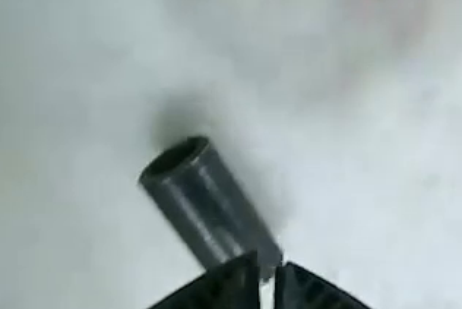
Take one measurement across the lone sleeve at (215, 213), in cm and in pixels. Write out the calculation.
Actual size ≈ 1.7 cm
Edges: (182, 237), (245, 194)
Size in pixels = √((245 - 182)² + (237 - 194)²) = 76 px
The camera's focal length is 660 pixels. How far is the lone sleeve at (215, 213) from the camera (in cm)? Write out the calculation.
Depth = focal length × actual size / size in pixels = 660 × 1.7 / 76 = 14.8 cm
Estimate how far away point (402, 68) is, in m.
0.14
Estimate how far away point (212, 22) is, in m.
0.14
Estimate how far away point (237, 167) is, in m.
0.16
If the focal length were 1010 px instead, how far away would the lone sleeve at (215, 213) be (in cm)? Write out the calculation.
Depth = focal length × actual size / size in pixels = 1010 × 1.7 / 76 = 22.6 cm
